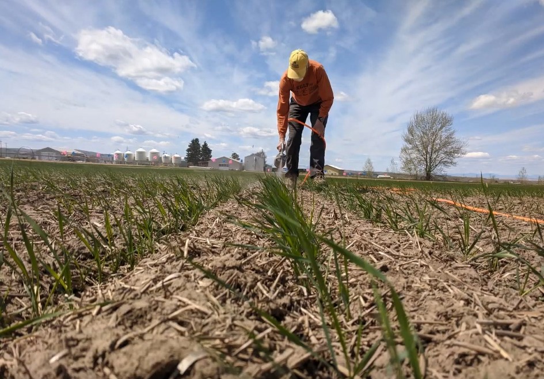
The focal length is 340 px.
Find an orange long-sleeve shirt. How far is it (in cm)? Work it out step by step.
Location: (304, 93)
Endpoints: (277, 117), (326, 74)
Apparent size = √((326 − 277)² + (117 − 74)²) = 65 px
True size ≈ 72.7 cm
Depth = focal length × true size ÷ apparent size = 340 × 72.7 ÷ 65 = 380.3 cm
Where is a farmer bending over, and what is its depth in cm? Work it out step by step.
Location: (299, 109)
Endpoints: (293, 182), (304, 50)
Apparent size = √((304 − 293)² + (182 − 50)²) = 132 px
True size ≈ 148.8 cm
Depth = focal length × true size ÷ apparent size = 340 × 148.8 ÷ 132 = 383.3 cm
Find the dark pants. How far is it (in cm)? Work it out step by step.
Location: (297, 140)
Endpoints: (303, 105), (311, 177)
Apparent size = √((311 − 303)² + (177 − 105)²) = 72 px
True size ≈ 82.9 cm
Depth = focal length × true size ÷ apparent size = 340 × 82.9 ÷ 72 = 391.5 cm
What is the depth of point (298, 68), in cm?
345.2
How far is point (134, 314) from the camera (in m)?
1.09
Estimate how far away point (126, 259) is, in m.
1.41
